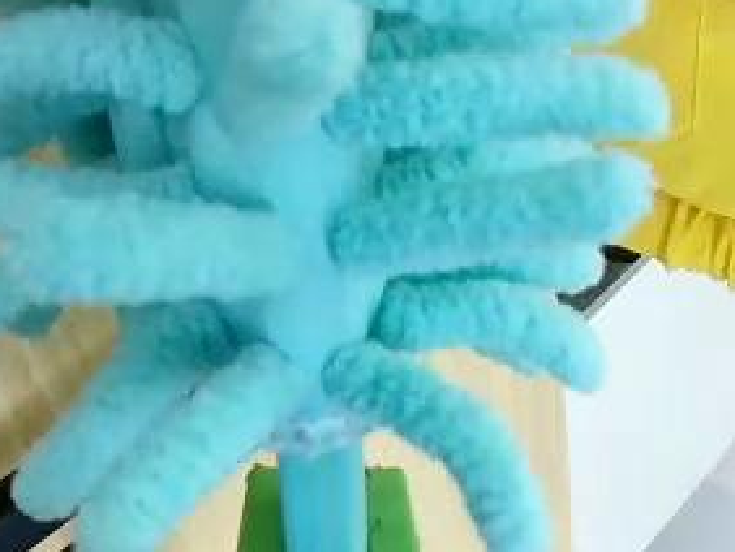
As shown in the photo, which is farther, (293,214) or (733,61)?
(733,61)

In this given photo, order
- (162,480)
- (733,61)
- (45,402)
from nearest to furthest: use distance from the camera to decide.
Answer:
(162,480), (45,402), (733,61)

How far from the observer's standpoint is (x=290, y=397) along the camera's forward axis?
0.089m

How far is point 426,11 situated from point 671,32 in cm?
53.7

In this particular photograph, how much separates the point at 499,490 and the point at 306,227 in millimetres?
40

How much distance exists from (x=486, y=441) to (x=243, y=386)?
1.12 inches

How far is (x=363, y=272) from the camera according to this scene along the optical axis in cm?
8.6

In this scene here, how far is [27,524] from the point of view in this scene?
158 mm

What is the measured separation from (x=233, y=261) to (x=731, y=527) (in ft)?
5.493

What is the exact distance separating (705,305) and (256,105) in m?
1.270

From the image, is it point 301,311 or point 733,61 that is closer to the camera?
point 301,311

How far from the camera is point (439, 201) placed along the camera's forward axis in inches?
3.29

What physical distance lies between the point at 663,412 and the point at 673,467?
154mm

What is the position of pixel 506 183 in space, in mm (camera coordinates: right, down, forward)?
(13, -8, 84)

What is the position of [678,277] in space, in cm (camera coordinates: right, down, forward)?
(40.0, 0.1, 116.1)

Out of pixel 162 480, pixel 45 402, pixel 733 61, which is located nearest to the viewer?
pixel 162 480

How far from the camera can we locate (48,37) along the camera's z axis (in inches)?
3.01

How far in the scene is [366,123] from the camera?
78 millimetres

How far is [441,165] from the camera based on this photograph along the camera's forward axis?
8.5 cm

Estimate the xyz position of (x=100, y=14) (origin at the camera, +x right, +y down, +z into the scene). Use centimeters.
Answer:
(-2.3, -2.3, 7.7)

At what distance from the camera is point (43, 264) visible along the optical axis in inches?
2.85

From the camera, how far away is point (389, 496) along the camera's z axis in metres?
0.134
